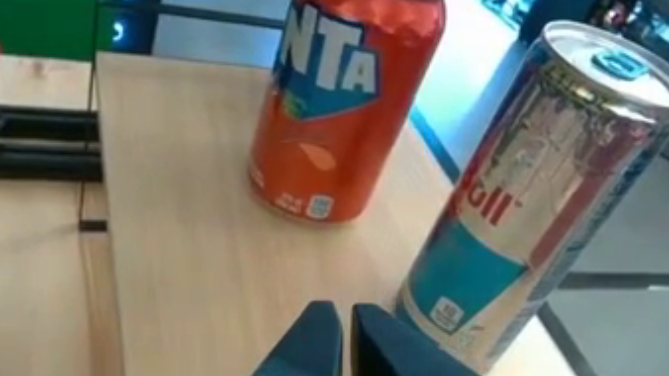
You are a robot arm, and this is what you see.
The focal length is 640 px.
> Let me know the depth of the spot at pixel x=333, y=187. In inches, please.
12.0 in or so.
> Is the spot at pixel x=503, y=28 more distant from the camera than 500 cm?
no
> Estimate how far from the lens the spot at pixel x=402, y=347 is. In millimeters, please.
Roughly 86 mm.
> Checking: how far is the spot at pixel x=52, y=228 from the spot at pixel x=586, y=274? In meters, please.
It comes to 1.953 m.
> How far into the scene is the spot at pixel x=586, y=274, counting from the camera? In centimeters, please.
The depth is 210.6 cm.
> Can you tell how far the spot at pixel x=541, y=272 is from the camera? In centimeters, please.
Roughly 23.3 cm from the viewpoint.
